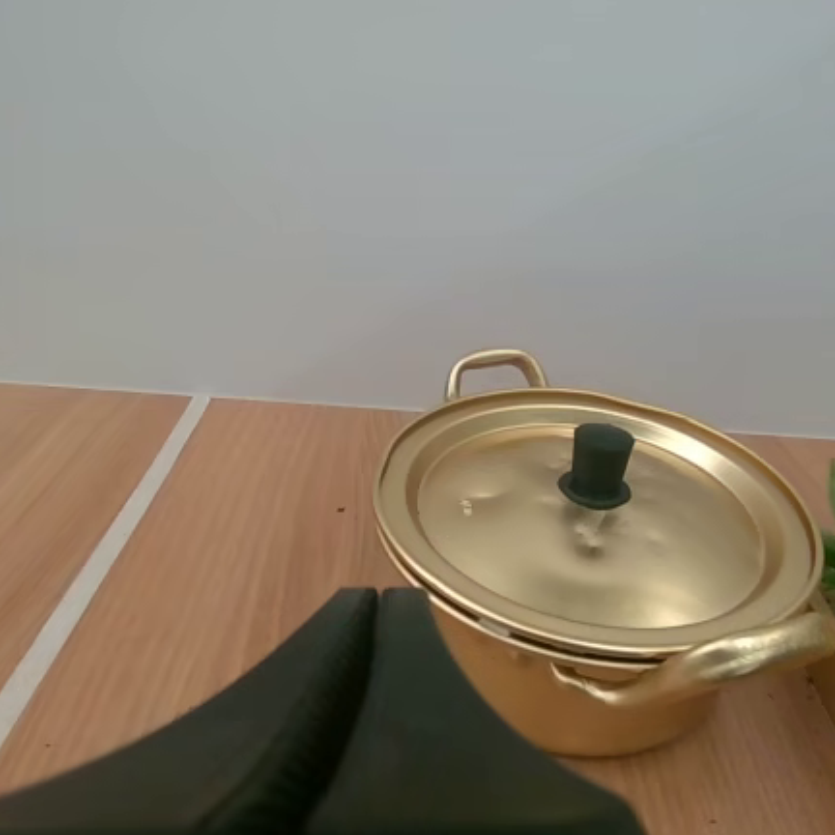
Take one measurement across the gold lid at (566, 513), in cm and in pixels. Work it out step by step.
Actual size ≈ 16.5 cm
Opposite edges: (392, 445), (801, 605)
Size in the image = sqrt((801 - 392)^2 + (605 - 445)^2) = 439 px
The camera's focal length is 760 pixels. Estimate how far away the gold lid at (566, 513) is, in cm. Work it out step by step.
Depth = focal length * actual size / size in the image = 760 * 16.5 / 439 = 28.6 cm
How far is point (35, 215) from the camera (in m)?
0.436
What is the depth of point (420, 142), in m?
0.416
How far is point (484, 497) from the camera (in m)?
0.289
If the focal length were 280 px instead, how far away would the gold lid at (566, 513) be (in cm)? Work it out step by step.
Depth = focal length * actual size / size in the image = 280 * 16.5 / 439 = 10.5 cm
